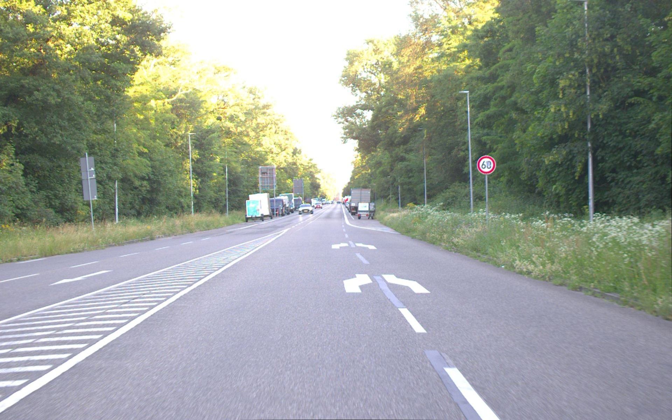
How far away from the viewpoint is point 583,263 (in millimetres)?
21674

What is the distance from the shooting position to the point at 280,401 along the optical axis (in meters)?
9.44

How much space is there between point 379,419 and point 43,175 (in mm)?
58366

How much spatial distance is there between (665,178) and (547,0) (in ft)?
36.7

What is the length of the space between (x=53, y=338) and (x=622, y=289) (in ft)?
31.5

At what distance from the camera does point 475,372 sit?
11.2 metres

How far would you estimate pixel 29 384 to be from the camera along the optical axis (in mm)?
10368

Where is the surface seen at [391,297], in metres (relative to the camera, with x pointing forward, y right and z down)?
(20.10, 0.97, 1.53)

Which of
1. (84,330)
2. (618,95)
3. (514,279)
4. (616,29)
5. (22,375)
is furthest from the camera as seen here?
(616,29)

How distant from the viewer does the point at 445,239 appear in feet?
146

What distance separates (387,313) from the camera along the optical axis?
673 inches

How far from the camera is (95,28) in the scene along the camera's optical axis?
192 feet

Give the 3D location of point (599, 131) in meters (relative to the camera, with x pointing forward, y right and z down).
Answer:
(42.35, 9.39, -2.60)

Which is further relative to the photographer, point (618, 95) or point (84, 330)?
point (618, 95)

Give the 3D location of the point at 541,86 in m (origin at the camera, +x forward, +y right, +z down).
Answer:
(50.18, 8.68, -4.97)

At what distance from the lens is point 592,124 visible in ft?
141

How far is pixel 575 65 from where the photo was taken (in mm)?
44535

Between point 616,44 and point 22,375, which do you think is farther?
point 616,44

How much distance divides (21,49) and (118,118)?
8.19 metres

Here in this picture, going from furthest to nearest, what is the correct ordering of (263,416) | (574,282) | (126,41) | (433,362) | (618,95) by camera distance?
(126,41) > (618,95) > (574,282) > (433,362) > (263,416)

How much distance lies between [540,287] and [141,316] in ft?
29.4

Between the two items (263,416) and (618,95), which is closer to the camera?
(263,416)

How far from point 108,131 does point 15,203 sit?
66.9ft
